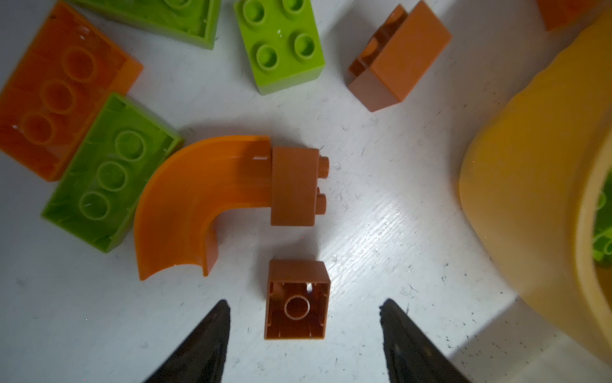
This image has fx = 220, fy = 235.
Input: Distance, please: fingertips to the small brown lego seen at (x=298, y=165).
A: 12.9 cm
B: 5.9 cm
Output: B: 5.9 cm
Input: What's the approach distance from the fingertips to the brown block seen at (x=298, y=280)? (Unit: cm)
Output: 1.5 cm
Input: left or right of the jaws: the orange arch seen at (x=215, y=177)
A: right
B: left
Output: B: left
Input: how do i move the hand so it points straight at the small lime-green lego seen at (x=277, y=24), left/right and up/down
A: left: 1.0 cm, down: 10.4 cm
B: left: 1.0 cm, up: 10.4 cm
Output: B: left: 1.0 cm, up: 10.4 cm
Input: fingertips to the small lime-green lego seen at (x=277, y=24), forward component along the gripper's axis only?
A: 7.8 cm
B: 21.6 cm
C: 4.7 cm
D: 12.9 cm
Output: C: 4.7 cm
